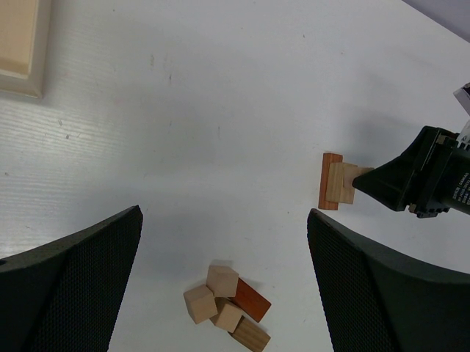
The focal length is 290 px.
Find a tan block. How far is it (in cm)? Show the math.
Location: (222, 278)
Endpoints: (207, 280), (237, 283)
Span in the image = sqrt((237 - 207)**2 + (283 - 280)**2) = 30 px
Physical span ~ 3.9 cm
Depth = focal length * physical span / span in the image = 290 * 3.9 / 30 = 37.7 cm
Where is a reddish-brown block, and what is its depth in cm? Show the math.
Location: (247, 298)
Endpoints: (242, 309), (256, 291)
Span in the image = sqrt((256 - 242)**2 + (309 - 291)**2) = 23 px
Physical span ~ 2.9 cm
Depth = focal length * physical span / span in the image = 290 * 2.9 / 23 = 36.6 cm
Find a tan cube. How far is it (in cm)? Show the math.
Location: (200, 300)
Endpoints: (194, 289), (207, 319)
Span in the image = sqrt((207 - 194)**2 + (319 - 289)**2) = 33 px
Physical span ~ 3.9 cm
Depth = focal length * physical span / span in the image = 290 * 3.9 / 33 = 34.3 cm
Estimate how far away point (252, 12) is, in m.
0.397
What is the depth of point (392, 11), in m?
0.527
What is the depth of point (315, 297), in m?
0.462
